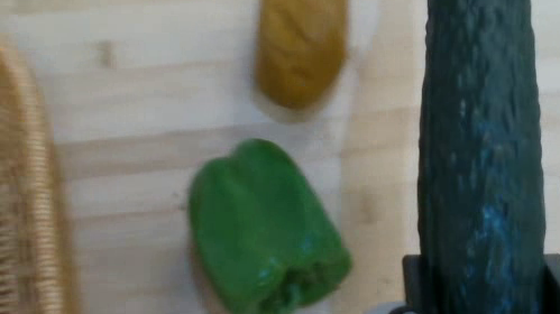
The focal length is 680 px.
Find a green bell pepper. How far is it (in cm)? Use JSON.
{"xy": [273, 254], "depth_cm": 30.6}
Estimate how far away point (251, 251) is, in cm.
30.7
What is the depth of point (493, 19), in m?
0.17
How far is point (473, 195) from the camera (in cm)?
16.0
